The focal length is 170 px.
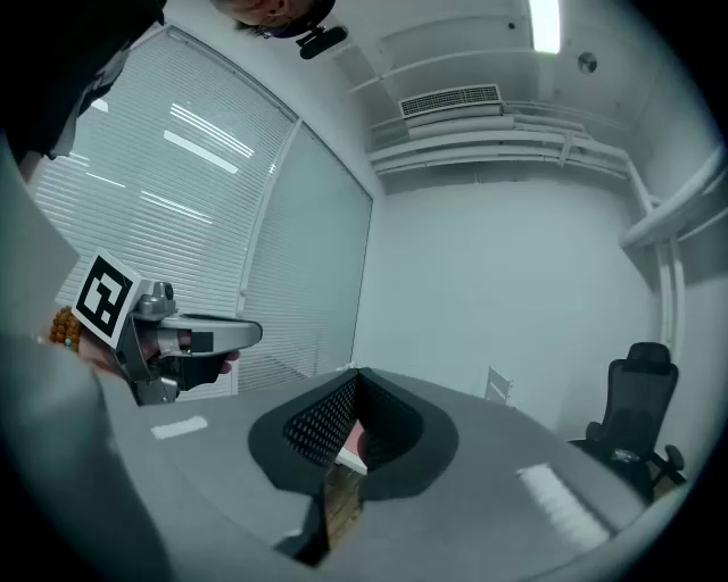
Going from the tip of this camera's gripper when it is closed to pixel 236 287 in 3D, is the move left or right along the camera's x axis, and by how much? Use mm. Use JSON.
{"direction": "left", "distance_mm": 587}

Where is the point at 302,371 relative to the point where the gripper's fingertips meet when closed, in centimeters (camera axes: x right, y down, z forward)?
(-39.5, 52.4, 94.5)

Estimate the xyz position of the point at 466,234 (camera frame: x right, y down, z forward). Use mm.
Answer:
(1007, -487, 1471)

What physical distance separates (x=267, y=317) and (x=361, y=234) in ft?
3.686

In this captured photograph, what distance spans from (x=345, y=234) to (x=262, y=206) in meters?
0.731

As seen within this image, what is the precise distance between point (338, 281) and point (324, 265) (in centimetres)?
19.5

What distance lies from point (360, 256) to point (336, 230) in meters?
0.396

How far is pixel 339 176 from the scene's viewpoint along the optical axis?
50.72 inches

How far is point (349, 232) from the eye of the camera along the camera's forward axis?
1452 mm

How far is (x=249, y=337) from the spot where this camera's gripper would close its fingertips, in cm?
10.8

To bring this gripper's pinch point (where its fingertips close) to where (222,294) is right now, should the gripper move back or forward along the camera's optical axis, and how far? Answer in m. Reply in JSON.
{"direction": "forward", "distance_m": 0.549}

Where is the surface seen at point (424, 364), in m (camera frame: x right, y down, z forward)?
(0.584, 0.736, 1.466)

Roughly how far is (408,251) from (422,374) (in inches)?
47.66

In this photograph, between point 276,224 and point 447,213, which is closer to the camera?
point 276,224

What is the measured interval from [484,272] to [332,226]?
1.364m

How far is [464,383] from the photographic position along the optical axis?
1279 mm

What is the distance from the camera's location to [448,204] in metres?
1.591

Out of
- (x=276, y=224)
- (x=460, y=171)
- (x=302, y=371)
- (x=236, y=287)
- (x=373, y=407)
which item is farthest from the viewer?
(x=460, y=171)

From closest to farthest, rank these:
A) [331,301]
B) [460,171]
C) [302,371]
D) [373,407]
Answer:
[373,407] → [302,371] → [331,301] → [460,171]

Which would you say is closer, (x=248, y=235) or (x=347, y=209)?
(x=248, y=235)

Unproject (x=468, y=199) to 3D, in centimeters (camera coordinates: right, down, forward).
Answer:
(109.2, -88.5, 150.3)

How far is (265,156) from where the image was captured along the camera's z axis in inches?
29.68

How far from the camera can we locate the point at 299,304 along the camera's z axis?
1.034 metres

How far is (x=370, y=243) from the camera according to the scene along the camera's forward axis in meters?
1.708

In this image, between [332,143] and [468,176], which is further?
[468,176]

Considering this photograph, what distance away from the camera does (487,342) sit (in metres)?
1.263

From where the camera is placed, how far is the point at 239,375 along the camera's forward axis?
0.701 m
